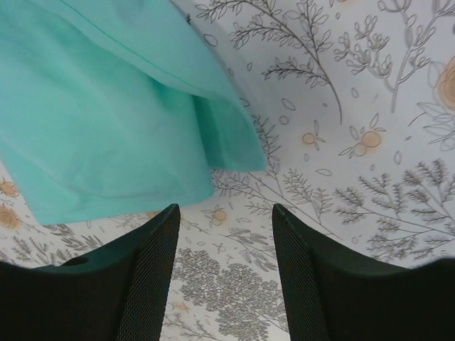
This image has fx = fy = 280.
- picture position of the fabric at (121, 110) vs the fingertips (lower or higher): Higher
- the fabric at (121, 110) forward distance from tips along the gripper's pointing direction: 0.067 m
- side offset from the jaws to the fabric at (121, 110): Left 0.069 m
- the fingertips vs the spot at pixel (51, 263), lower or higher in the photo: Higher
